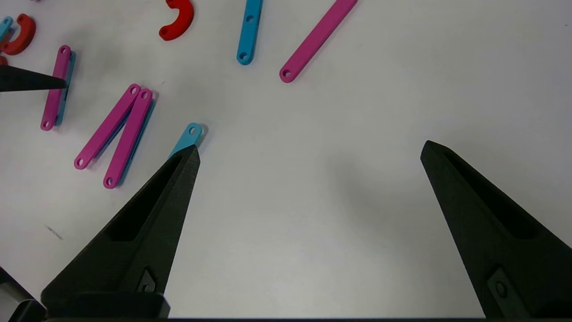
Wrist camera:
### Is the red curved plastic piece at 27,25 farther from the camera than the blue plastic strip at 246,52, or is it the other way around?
red curved plastic piece

